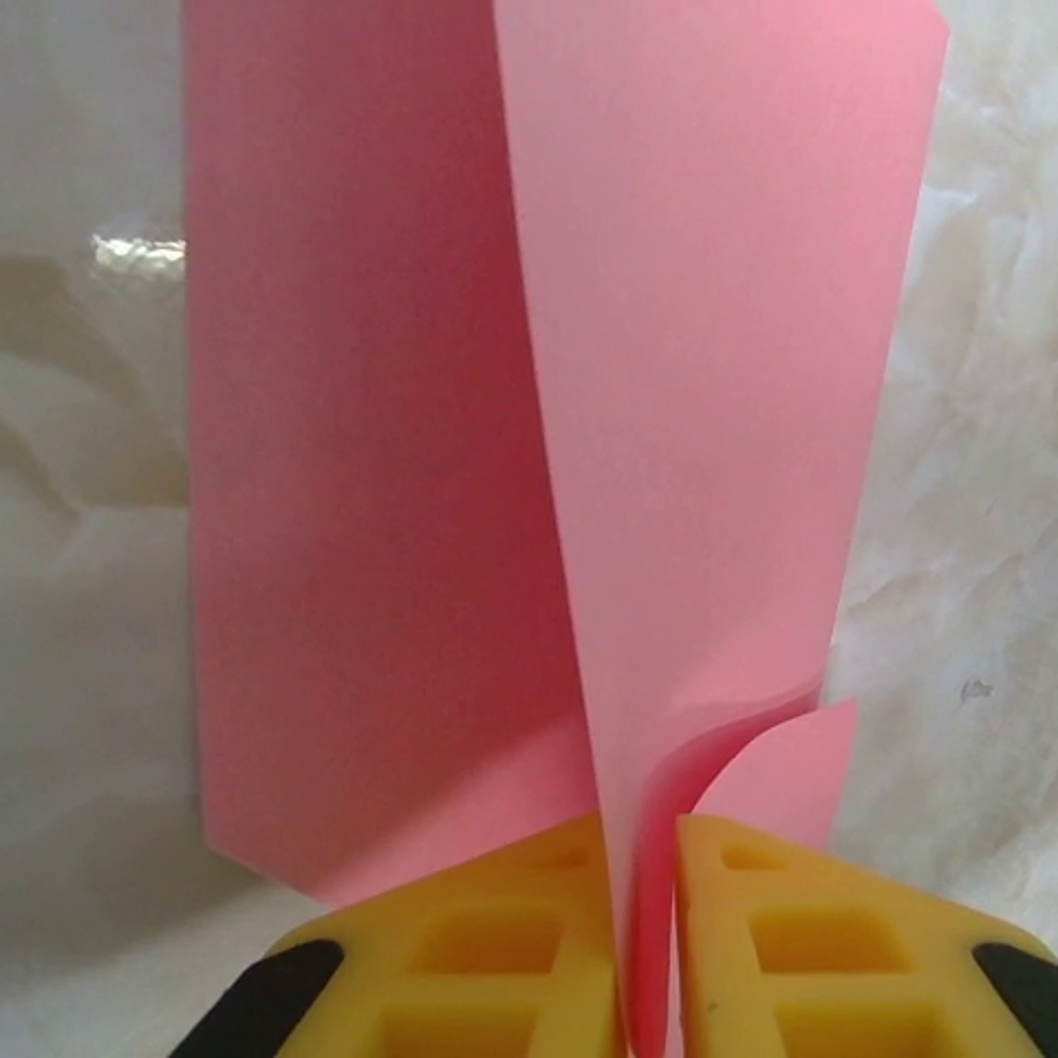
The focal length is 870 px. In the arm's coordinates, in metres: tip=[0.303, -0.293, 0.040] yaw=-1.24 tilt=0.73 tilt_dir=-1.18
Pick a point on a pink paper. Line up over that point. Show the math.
Pink paper: pixel (393, 728)
Going straight down, the gripper lands at: (540, 755)
Error right in the picture ≈ -0.018 m
Error up in the picture ≈ 0.012 m
Picture right, in the arm's axes = (cos(yaw), sin(yaw)) = (cos(-1.24), sin(-1.24)) = (0.325, -0.946)
Picture up, in the arm's axes = (-sin(yaw), cos(yaw)) = (0.946, 0.325)
Move = error right × picture right + error up × picture up = -0.018 × (0.325, -0.946) + 0.012 × (0.946, 0.325) = (0.006, 0.021) m
Goal = tip + move = (0.303, -0.293) + (0.006, 0.021) = (0.309, -0.272) m
Length of the move = √(0.006² + 0.021²) = 0.022 m
Already lined up (within 0.02 m)? 0.022 ≥ 0.02, so no
